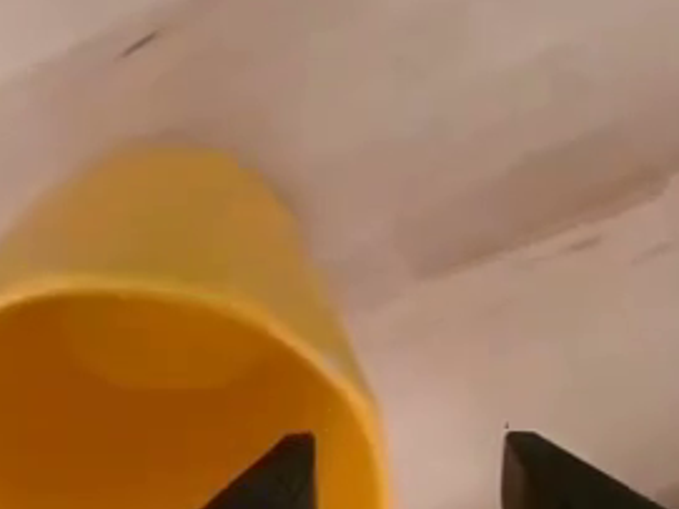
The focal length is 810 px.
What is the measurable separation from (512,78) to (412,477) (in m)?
0.128

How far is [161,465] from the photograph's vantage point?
192 millimetres

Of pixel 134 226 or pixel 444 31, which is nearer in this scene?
pixel 134 226

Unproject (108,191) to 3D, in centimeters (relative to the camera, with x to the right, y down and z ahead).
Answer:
(-4.8, -1.3, 17.1)

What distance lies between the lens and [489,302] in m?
0.233

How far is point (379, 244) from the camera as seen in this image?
0.726 feet

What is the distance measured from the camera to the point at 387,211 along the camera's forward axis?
0.714 ft

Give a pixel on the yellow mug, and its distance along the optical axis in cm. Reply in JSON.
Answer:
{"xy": [111, 457], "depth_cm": 18.9}

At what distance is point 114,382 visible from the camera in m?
0.216

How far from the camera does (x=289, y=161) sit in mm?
209

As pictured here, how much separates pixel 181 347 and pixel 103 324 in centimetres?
2.1

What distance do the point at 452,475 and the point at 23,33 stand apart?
178 millimetres

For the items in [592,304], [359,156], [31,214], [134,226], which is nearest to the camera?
[134,226]

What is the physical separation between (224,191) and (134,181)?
0.020 meters

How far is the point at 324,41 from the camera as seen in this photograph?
0.198 meters

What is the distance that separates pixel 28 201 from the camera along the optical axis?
0.675 feet

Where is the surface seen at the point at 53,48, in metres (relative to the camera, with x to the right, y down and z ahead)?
(-0.066, -0.047, 0.192)

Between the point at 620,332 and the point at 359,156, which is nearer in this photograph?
the point at 359,156
